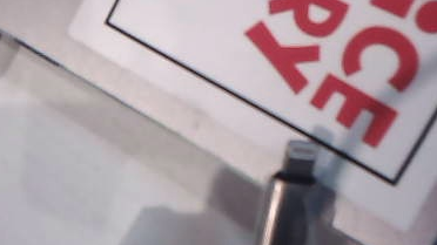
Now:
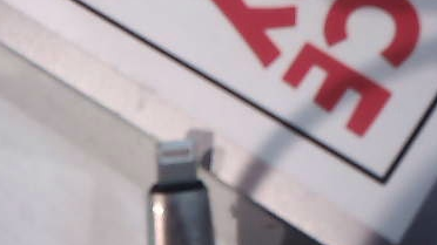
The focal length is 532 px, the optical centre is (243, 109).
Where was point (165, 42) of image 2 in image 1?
[215, 75]
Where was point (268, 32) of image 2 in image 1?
[297, 65]
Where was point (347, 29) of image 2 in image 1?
[360, 63]
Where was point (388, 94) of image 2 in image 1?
[395, 113]
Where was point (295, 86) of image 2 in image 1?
[320, 108]
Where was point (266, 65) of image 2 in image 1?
[296, 92]
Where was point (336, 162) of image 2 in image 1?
[355, 168]
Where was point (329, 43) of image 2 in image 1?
[347, 74]
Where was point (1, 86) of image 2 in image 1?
[74, 112]
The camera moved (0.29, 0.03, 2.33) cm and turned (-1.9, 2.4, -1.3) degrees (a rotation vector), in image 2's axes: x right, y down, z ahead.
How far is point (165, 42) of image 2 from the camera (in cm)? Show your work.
Same point in image 1: (215, 75)
Lens distortion: small
Corrected for the turn = (215, 75) rotated by (1.9, -2.4, 1.3) degrees = (193, 56)
Shift in x = 193 - 165 = 28 px
Pixels from centre = 193 - 243 = -50 px
Depth = (focal length * move right - pixels from centre * move ahead) / shift = (532 * 0.29 - (-50) * 2.33) / 28 = (154.28 - (-116.5)) / 28 = 270.78 / 28 = 9.7 cm
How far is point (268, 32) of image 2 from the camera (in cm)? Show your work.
Same point in image 1: (297, 65)
Lens distortion: small
Corrected for the turn = (297, 65) rotated by (1.9, -2.4, 1.3) degrees = (276, 48)
Shift in y = 48 - 32 = 16 px
Pixels from centre = 48 - 109 = -61 px
Depth = (focal length * move down - pixels from centre * move ahead) / shift = (532 * 0.03 - (-61) * 2.33) / 16 = (15.96 - (-142.13)) / 16 = 158.09 / 16 = 9.9 cm
